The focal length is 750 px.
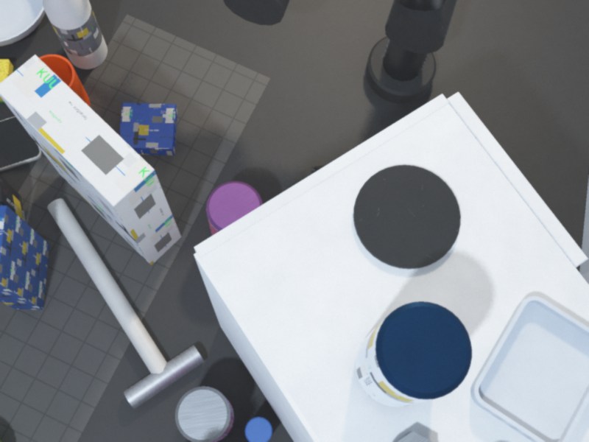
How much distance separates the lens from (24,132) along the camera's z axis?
1.108m

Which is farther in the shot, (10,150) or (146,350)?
(10,150)

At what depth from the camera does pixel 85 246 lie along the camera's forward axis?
3.437 feet

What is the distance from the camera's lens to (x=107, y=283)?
1033 mm

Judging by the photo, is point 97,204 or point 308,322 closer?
point 308,322

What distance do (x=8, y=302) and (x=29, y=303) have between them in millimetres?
26

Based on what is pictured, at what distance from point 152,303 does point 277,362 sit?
1.548ft

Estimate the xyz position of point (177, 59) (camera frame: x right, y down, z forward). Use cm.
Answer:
(-17.9, -24.8, 116.0)

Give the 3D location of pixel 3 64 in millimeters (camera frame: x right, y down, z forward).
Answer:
(-431, -232, 1117)

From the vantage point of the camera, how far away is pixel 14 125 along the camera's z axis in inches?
43.73

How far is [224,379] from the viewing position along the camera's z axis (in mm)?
1030

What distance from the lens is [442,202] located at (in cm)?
66.1

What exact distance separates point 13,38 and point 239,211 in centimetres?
44.3

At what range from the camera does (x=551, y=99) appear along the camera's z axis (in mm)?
1168

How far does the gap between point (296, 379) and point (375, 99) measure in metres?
0.636

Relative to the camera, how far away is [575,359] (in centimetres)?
62.8

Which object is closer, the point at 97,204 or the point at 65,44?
the point at 97,204
